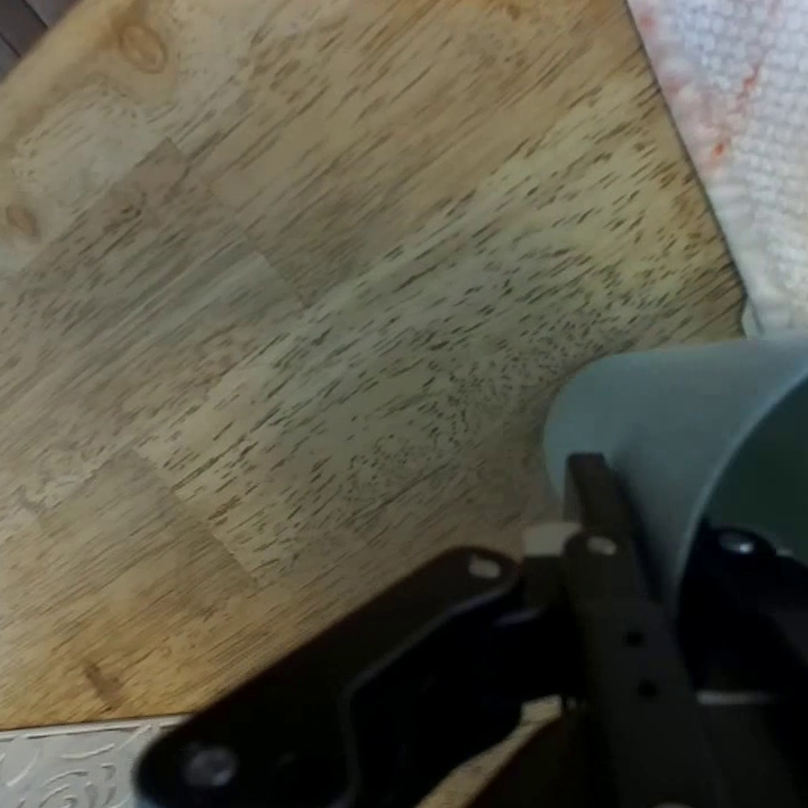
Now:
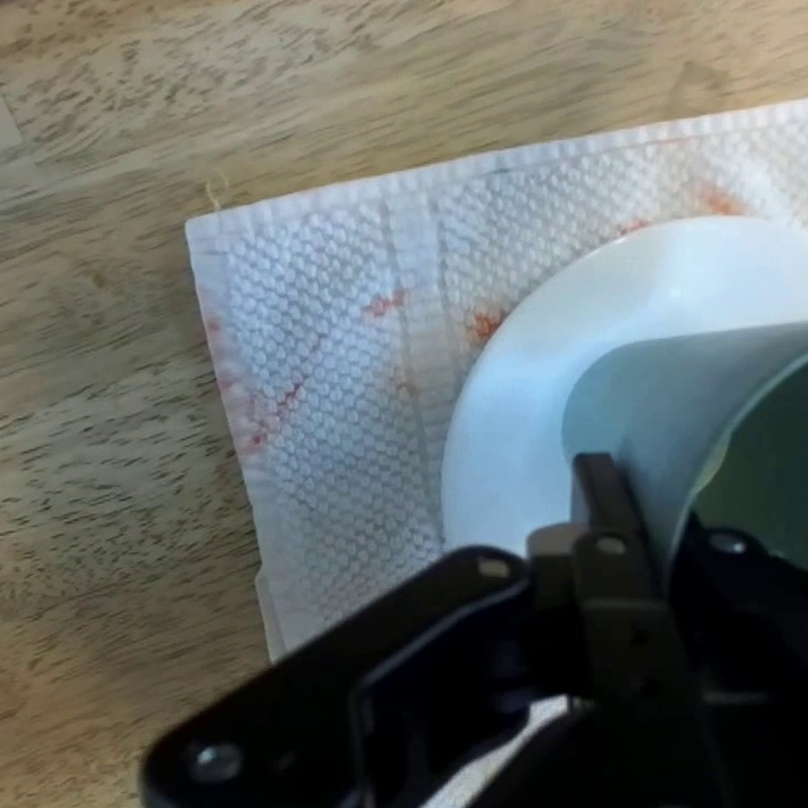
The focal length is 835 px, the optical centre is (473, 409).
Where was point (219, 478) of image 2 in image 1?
[679, 211]
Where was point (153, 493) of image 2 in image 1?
[612, 247]
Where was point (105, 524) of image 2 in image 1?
[569, 294]
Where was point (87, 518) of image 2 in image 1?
[551, 291]
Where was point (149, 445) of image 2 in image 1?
[600, 191]
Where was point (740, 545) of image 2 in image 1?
on the gripper
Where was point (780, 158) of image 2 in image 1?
out of view
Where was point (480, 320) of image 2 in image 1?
out of view
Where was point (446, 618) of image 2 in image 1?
on the gripper
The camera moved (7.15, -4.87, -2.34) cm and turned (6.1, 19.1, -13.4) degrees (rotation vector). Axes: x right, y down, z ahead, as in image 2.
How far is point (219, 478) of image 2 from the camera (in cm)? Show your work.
In image 1: (679, 211)
Lens distortion: small
Corrected for the turn = (679, 211) rotated by (-6.1, -19.1, 13.4) degrees = (426, 326)
Shift in x = 426 − 219 = 207 px
Pixels from centre = 426 − 473 = -47 px
Depth = (focal length × move right − pixels from centre × move ahead) / shift = (835 × 7.15 − (-47) × (-2.34)) / 207 = (5970.25 − 109.98) / 207 = 5860.27 / 207 = 28.3 cm
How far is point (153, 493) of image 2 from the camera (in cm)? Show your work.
In image 1: (612, 247)
Lens distortion: small
Corrected for the turn = (612, 247) rotated by (-6.1, -19.1, 13.4) degrees = (356, 342)
Shift in x = 356 − 153 = 203 px
Pixels from centre = 356 − 473 = -117 px
Depth = (focal length × move right − pixels from centre × move ahead) / shift = (835 × 7.15 − (-117) × (-2.34)) / 203 = (5970.25 − 273.78) / 203 = 5696.47 / 203 = 28.1 cm
